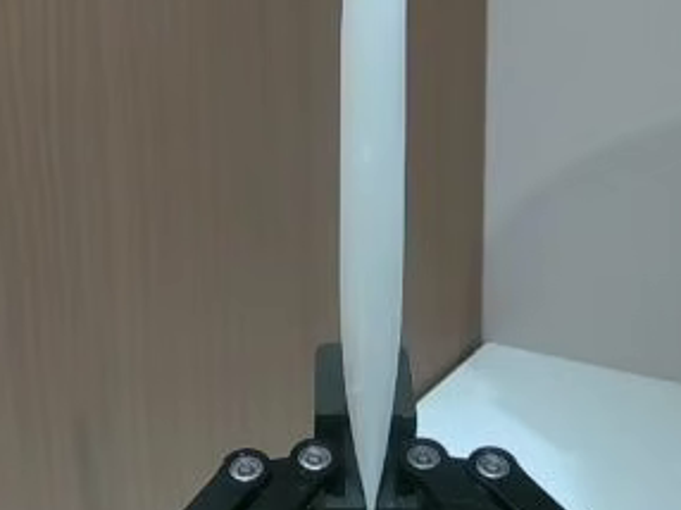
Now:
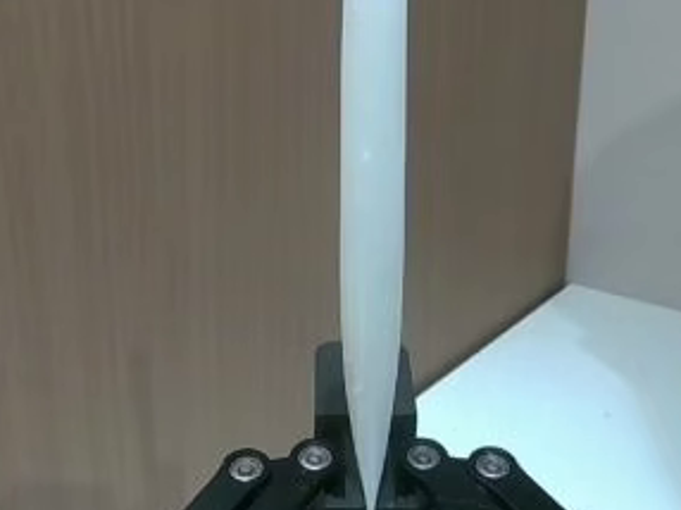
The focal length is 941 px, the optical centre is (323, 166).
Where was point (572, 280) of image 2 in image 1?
[488, 338]
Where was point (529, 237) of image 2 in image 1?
[446, 298]
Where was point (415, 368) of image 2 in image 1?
hidden
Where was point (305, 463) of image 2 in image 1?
on the gripper
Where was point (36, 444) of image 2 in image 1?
out of view
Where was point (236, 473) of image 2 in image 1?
on the gripper
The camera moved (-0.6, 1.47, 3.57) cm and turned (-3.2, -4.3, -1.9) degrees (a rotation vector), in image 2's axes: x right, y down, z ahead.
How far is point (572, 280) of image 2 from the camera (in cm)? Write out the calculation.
Match in image 1: (488, 338)
Lens distortion: small
With the camera's turn undone = (488, 338) rotated by (3.2, 4.3, 1.9) degrees = (555, 293)
Shift in x = 555 - 572 = -17 px
Pixels from centre = 555 - 323 = 232 px
Depth = (focal length * move right - pixels from centre * move ahead) / shift = (941 * (-0.6) - 232 * 3.57) / (-17) = (-564.6 - 828.24) / (-17) = -1392.84 / (-17) = 81.9 cm
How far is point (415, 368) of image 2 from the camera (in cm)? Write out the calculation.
Match in image 1: hidden, so can't triangulate
Estimated depth ≈ 64.2 cm
